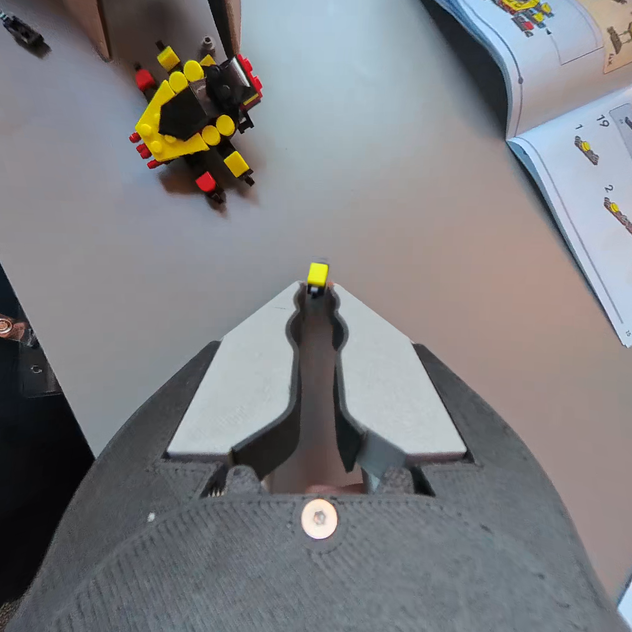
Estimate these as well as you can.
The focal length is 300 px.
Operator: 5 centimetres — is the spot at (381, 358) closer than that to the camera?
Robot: No
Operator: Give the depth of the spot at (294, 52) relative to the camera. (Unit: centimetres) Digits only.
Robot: 16.9
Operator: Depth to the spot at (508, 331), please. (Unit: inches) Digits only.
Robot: 6.3
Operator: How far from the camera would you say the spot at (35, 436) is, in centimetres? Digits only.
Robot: 19.7
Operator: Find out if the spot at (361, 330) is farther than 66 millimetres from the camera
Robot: Yes
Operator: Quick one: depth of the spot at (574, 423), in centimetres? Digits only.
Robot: 15.6
